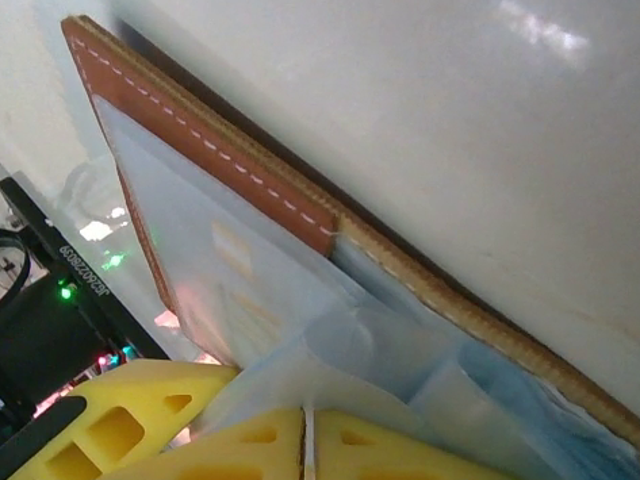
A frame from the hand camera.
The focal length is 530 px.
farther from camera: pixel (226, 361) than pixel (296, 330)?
yep

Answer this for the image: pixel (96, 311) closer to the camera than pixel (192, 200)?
nope

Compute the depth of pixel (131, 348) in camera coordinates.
30.0 cm

